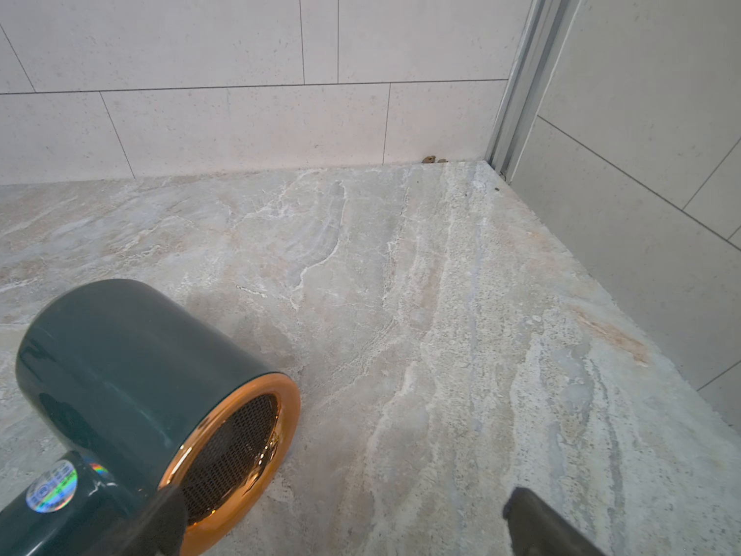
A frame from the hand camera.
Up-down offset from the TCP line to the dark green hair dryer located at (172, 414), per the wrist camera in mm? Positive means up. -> +9
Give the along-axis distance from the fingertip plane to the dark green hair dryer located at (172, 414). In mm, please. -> 24
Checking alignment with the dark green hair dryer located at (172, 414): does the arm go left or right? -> left
